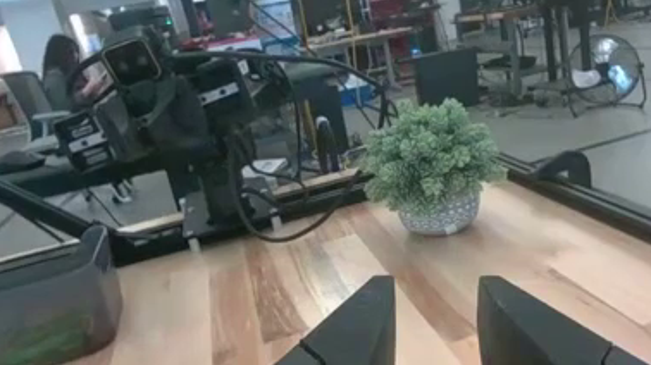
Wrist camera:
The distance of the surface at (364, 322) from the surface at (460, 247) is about 51 cm.
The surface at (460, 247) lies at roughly 57 cm from the camera.
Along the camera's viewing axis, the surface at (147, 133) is 55 cm out.
